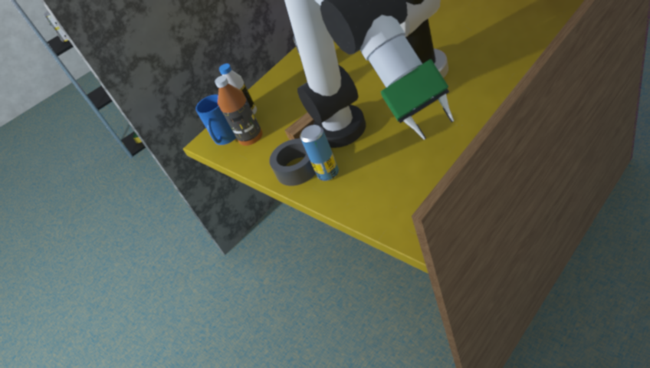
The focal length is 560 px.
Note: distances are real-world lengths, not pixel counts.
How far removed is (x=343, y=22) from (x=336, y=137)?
47.8 cm

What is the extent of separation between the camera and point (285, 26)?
2.02m

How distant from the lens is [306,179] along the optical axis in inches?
51.92

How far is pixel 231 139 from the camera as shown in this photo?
151.1 cm

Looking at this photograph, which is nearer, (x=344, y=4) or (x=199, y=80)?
(x=344, y=4)

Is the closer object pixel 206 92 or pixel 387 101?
pixel 387 101

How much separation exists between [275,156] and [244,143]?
0.17m

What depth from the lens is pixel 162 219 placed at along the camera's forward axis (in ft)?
7.91

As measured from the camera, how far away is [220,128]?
1477 mm

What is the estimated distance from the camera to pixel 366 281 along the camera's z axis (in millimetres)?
1887

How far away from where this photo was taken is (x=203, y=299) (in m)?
2.04

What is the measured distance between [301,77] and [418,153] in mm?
510

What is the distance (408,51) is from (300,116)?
634 mm

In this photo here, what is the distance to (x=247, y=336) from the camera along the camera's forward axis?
1877 millimetres

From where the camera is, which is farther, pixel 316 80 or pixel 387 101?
pixel 316 80

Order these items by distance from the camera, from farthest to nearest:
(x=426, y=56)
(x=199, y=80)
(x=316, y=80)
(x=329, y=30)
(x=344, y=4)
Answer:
(x=199, y=80) > (x=426, y=56) > (x=316, y=80) > (x=329, y=30) > (x=344, y=4)

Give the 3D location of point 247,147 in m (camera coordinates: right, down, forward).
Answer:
(-0.203, -0.096, 1.478)

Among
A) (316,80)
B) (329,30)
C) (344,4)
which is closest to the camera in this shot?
(344,4)

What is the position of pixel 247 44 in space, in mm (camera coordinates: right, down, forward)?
(-266, -478, 1915)

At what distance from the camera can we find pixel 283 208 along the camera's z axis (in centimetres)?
224.0

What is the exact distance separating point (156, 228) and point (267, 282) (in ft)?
2.15

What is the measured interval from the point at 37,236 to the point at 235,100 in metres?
1.69

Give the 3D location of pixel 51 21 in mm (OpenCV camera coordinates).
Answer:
(-1148, -681, 2357)
